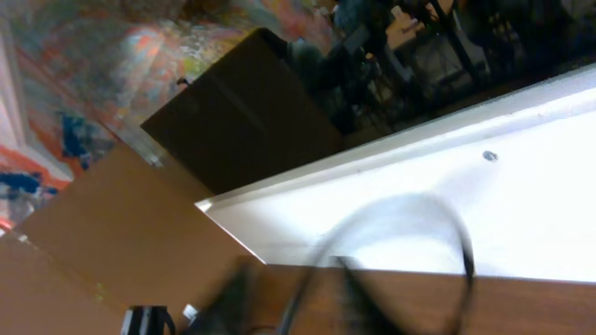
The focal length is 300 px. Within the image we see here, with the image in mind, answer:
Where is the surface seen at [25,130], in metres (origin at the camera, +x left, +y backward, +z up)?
(1.892, -2.098, 0.248)

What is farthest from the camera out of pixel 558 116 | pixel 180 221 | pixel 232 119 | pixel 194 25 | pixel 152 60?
pixel 194 25

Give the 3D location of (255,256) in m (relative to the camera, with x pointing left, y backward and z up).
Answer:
(0.174, -1.326, -0.396)

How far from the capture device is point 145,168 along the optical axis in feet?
3.708

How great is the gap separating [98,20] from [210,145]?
6.678ft

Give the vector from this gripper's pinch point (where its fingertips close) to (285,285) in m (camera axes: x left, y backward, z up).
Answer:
(0.037, -1.026, -0.408)

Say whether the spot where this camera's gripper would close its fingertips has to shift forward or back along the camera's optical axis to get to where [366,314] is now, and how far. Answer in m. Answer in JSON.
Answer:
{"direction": "back", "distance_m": 0.034}

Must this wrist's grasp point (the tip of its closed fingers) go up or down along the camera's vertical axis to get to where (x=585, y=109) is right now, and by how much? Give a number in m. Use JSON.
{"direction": "up", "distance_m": 0.102}

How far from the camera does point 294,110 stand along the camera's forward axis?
164.6 cm

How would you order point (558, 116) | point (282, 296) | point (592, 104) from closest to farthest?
point (592, 104), point (558, 116), point (282, 296)

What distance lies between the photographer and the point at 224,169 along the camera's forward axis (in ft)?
4.294

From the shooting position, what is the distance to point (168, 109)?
1.215 metres

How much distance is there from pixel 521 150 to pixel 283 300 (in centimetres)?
88.5

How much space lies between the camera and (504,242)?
1.856ft

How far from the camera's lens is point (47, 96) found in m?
2.216

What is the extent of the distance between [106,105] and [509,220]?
2771mm

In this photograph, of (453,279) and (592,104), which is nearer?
(592,104)

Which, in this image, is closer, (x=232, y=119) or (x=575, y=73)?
(x=575, y=73)

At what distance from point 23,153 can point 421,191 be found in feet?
8.546

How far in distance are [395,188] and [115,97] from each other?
2.565 meters

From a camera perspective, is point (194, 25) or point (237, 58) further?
point (194, 25)

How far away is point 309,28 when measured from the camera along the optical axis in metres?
2.957

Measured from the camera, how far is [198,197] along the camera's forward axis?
123.1cm

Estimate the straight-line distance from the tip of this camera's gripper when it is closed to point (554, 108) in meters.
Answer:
0.438

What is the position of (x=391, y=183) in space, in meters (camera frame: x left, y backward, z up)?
(-0.191, -0.599, -0.035)

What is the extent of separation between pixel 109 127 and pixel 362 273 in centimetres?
237.9

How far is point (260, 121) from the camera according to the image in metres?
1.486
